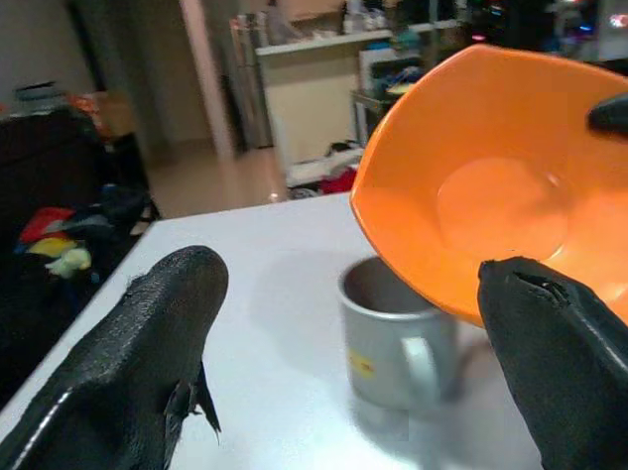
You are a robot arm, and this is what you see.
Looking through the camera, the mug at pixel [395, 335] is about 24.8 cm away.
The spot at pixel [321, 373] is more remote from the camera than the spot at pixel [600, 284] by 9.5 cm.
The distance between the lens and the spot at pixel [282, 411] is 29.5 cm.
In this image, the depth of the spot at pixel [319, 440] is roughly 27.0 cm.
Between the spot at pixel [583, 232] and the spot at pixel [200, 342], the one more in the foreground is the spot at pixel [200, 342].
